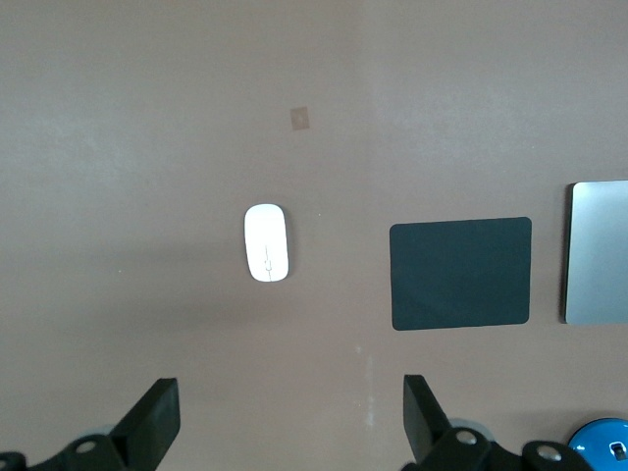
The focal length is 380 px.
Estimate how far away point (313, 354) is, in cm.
58.2
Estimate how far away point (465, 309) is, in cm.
56.9
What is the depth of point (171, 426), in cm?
14.3
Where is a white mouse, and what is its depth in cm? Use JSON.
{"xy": [265, 223], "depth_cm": 54.2}
